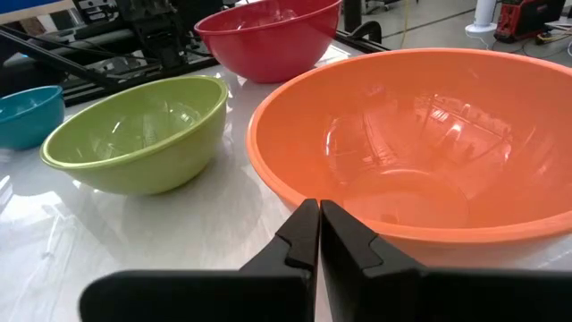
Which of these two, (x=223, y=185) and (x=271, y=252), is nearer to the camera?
(x=271, y=252)

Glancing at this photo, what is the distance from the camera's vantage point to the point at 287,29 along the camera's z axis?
368 millimetres

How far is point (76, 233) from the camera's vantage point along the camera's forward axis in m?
0.248

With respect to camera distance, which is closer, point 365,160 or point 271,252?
point 271,252

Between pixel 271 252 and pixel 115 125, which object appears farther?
pixel 115 125

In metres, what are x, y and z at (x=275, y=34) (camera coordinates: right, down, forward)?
(-0.015, -0.164, 0.371)

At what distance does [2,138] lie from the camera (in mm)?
382

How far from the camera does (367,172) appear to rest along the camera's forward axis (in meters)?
0.247

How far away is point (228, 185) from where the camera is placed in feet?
0.883

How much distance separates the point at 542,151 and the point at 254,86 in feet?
1.255

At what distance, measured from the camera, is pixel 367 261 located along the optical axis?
6.1 cm

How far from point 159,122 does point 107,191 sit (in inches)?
4.95

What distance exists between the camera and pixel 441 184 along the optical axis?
0.226 metres

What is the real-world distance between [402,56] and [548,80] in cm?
10.0

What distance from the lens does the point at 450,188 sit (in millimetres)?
220

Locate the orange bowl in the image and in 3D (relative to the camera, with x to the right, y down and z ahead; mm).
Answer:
[420,147], at (113, -13, 244)

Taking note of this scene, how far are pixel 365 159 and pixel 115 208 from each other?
23.3 cm

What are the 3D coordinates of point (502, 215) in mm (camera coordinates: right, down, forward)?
(136, 33, 181)
